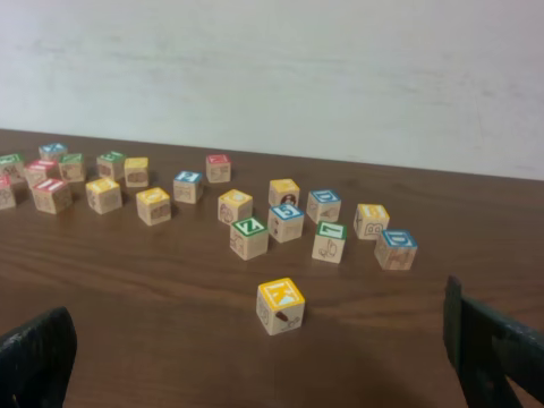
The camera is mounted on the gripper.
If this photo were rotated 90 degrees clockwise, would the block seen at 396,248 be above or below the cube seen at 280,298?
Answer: Below
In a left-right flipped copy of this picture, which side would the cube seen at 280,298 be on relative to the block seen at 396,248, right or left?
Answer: Right
